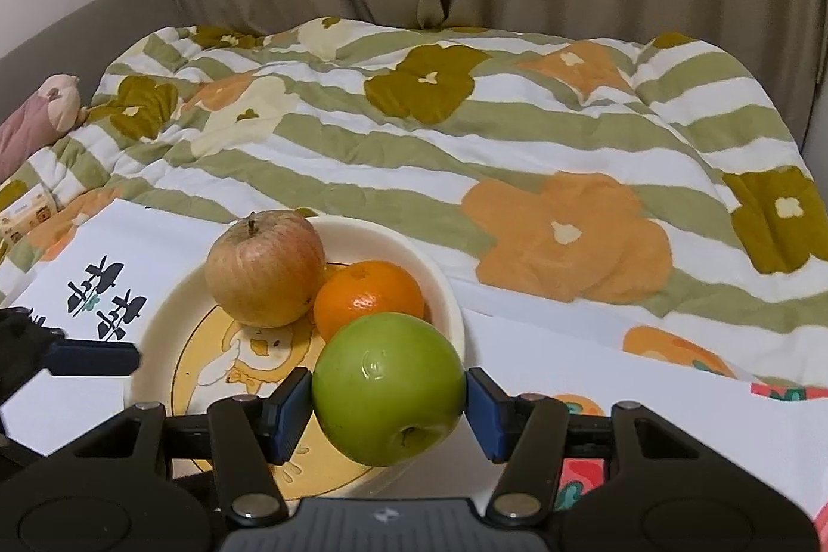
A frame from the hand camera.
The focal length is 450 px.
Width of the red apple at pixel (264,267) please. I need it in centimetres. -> About 7.3 centimetres across.
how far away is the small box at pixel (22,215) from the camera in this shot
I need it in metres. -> It's roughly 0.750 metres from the lens.
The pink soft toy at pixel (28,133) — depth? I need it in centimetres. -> 84.9 centimetres from the camera.
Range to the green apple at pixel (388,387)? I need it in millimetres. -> That's 118 millimetres.
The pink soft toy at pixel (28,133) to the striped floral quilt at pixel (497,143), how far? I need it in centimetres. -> Close to 114.1 centimetres.
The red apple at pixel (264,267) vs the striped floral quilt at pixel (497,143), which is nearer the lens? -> The red apple, I think.
